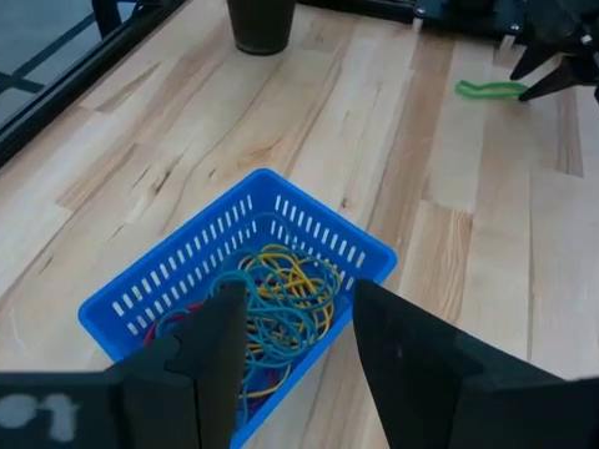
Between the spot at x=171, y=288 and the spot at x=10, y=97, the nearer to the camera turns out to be the spot at x=171, y=288.
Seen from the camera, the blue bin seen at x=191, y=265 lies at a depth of 26.6 centimetres.
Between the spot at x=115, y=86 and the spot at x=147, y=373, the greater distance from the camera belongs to the spot at x=115, y=86.
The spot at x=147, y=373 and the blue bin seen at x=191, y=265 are 21.5 centimetres apart.
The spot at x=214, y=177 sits 35.2 centimetres from the camera.
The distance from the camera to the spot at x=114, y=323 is 23.1 centimetres.
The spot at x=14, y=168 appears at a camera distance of 34.4 centimetres.
